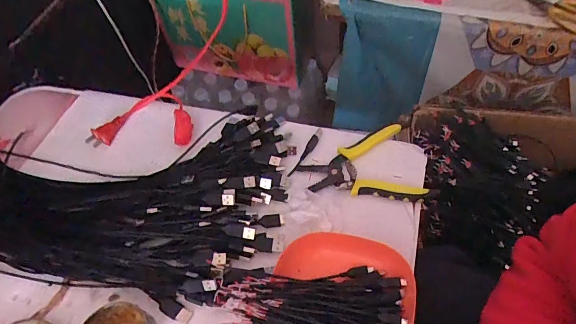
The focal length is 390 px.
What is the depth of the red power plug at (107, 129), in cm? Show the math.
Endpoints: (90, 136), (129, 116)
Actual span ≈ 5.8 cm
Apparent span = √((129 − 90)² + (136 − 116)²) = 44 px
Depth = focal length × actual span ÷ apparent span = 390 × 5.8 ÷ 44 = 51.4 cm
